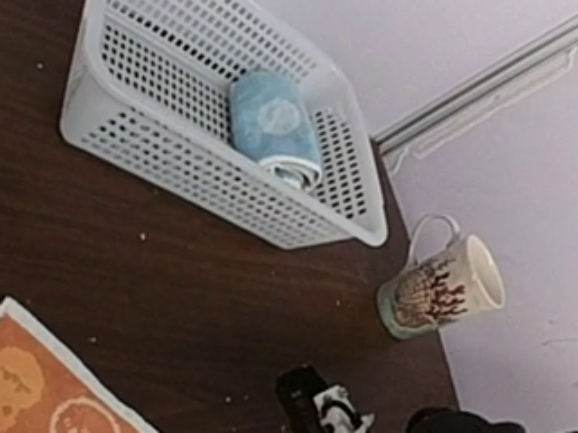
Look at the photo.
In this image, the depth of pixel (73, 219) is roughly 44.3 cm.
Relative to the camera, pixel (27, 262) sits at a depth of 39.3 cm.
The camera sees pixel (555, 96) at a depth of 88.9 cm.
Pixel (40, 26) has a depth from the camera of 52.0 cm.
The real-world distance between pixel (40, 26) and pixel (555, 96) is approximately 74.2 cm.
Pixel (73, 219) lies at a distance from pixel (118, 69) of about 18.8 cm.
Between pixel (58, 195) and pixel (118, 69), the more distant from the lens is pixel (118, 69).
